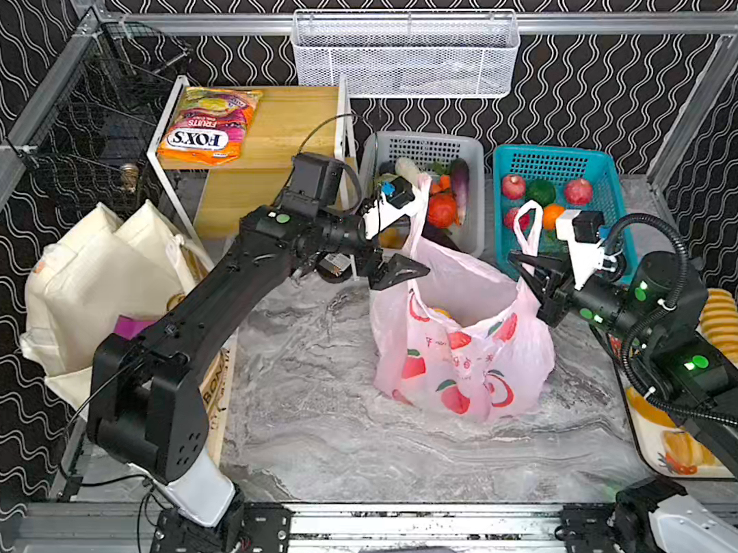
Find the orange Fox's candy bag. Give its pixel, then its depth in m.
(207, 125), 0.795 m
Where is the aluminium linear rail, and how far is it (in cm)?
(324, 536), 77.0 cm
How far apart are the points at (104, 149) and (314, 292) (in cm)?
46.3
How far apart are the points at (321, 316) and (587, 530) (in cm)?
56.1
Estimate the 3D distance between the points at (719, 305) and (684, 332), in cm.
50.8
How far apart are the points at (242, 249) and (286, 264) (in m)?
0.053
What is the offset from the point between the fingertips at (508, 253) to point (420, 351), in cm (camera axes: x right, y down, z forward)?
-11.4, 15.4, 8.8
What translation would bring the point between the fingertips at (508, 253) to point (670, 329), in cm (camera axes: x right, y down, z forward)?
13.3, 7.2, -15.9
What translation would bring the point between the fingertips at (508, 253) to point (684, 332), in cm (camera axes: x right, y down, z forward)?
16.1, 8.0, -13.6
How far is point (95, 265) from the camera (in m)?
0.789
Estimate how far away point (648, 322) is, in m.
0.545
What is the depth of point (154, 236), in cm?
78.1
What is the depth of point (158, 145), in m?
0.779
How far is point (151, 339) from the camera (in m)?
0.470
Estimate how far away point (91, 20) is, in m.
0.916
